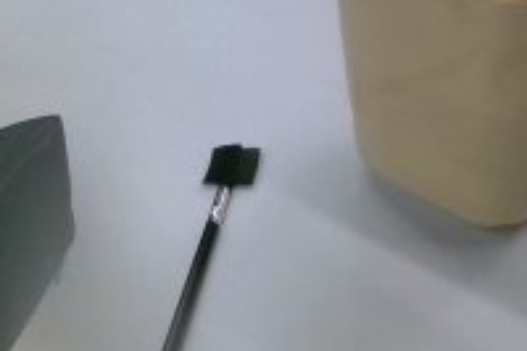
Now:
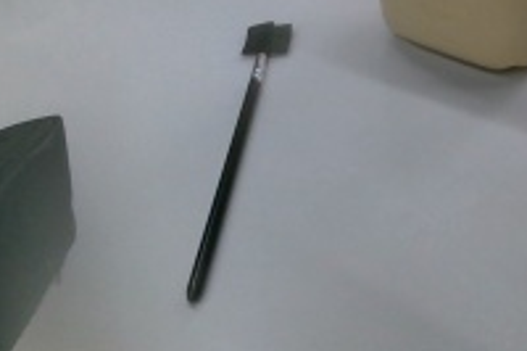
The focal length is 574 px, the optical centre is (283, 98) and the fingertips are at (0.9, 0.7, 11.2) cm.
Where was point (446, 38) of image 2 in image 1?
[426, 187]
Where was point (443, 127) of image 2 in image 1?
[420, 299]
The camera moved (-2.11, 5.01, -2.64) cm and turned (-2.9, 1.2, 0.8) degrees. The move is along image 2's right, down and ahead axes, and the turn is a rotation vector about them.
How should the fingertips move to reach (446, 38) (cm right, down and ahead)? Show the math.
In image 1: (426, 187)
Lens distortion: small
With the camera's turn undone = (426, 187) rotated by (2.9, -1.2, -0.8) degrees = (413, 155)
Parallax in y = 155 - 38 = 117 px
Pixels from centre = 155 - 98 = 57 px
Depth = (focal length * move down - pixels from centre * move ahead) / parallax = (574 * 5.01 - 57 * (-2.64)) / 117 = (2875.74 - (-150.48)) / 117 = 3026.22 / 117 = 25.9 cm
Right of the camera = (x - centre x) * depth / focal length = (446 - 283) * 25.9 / 574 = 7.4 cm
Down from the camera = (y - centre y) * depth / focal length = (38 - 98) * 25.9 / 574 = -2.7 cm
From the fingertips = (right, down, depth) - fingertips = (7.4, -2.7, 25.9) - (0.9, 0.7, 11.2) = (6.5, -3.4, 14.7) cm
Is that point where the fingertips would close? no
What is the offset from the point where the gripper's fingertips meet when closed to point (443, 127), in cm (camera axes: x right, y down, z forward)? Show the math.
In image 1: (420, 299)
Lens distortion: small
With the camera's turn undone = (420, 299) rotated by (2.9, -1.2, -0.8) degrees = (408, 264)
Parallax in y = 264 - 127 = 137 px
Pixels from centre = 264 - 98 = 166 px
Depth = (focal length * move down - pixels from centre * move ahead) / parallax = (574 * 5.01 - 166 * (-2.64)) / 137 = (2875.74 - (-438.24)) / 137 = 3313.98 / 137 = 24.2 cm
Right of the camera = (x - centre x) * depth / focal length = (443 - 283) * 24.2 / 574 = 6.7 cm
Down from the camera = (y - centre y) * depth / focal length = (127 - 98) * 24.2 / 574 = 1.2 cm
From the fingertips = (right, down, depth) - fingertips = (6.7, 1.2, 24.2) - (0.9, 0.7, 11.2) = (5.8, 0.5, 13.0) cm
Is that point where the fingertips would close? no
